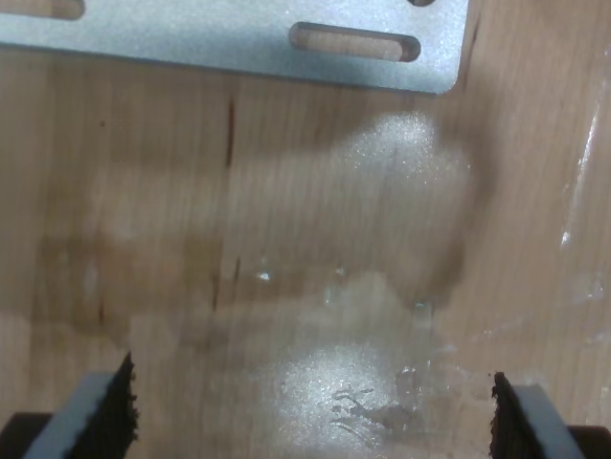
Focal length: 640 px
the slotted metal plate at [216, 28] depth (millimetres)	146
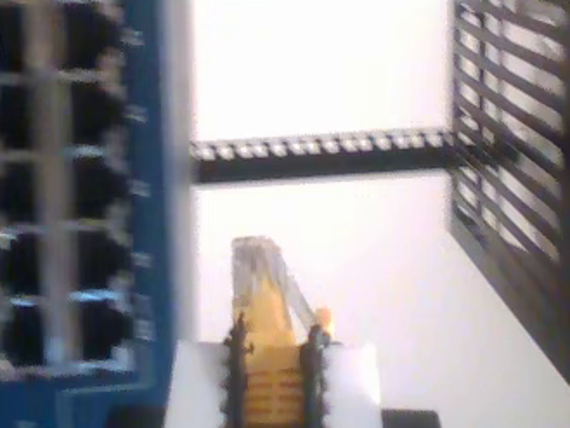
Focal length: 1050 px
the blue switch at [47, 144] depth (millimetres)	194
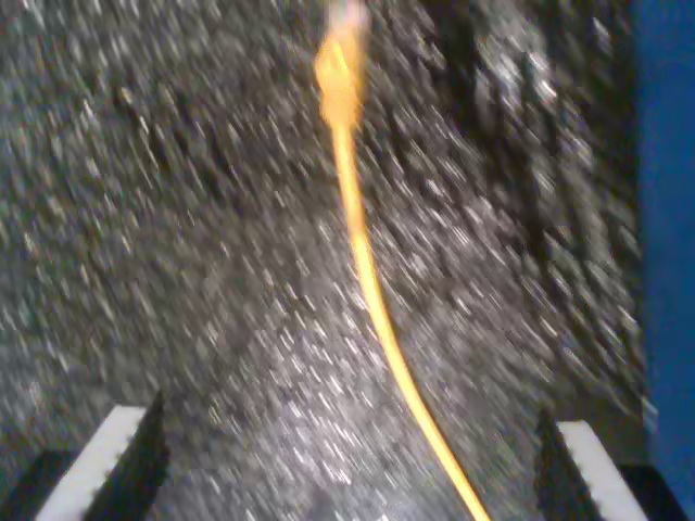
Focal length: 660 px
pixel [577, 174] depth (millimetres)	248
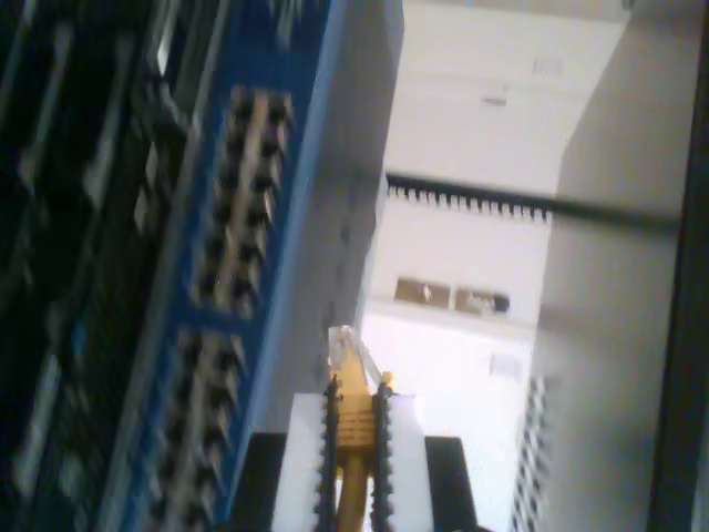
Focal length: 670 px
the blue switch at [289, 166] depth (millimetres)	278
